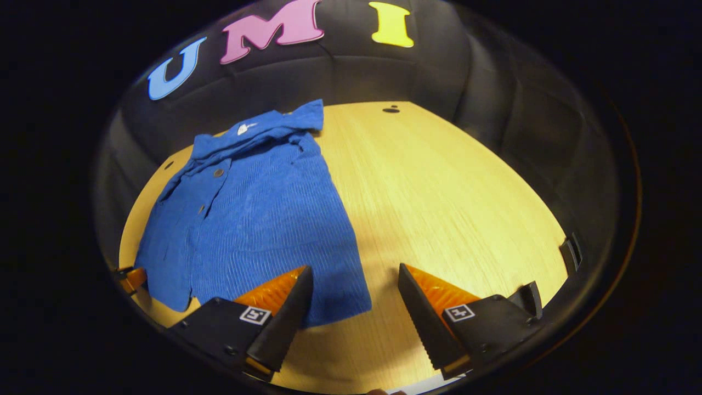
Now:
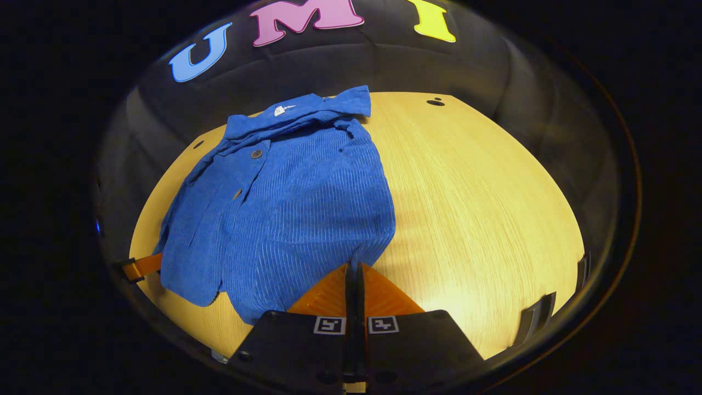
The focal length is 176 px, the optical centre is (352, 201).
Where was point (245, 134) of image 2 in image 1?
[209, 154]
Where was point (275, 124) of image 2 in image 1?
[235, 143]
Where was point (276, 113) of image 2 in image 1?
[239, 131]
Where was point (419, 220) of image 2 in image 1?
[361, 223]
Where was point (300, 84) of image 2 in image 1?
[262, 101]
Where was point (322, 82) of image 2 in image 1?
[283, 98]
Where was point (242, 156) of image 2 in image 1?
[206, 175]
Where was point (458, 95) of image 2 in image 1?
[416, 100]
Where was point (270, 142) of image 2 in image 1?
[230, 160]
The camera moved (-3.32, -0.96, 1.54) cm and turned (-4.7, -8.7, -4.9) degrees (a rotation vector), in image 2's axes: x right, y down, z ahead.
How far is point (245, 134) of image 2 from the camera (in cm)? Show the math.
Same point in image 1: (209, 154)
Lens distortion: too large to triangulate
Depth ≈ 31.4 cm
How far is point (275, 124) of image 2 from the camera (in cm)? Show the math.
Same point in image 1: (235, 143)
Lens distortion: too large to triangulate
Depth ≈ 30.1 cm
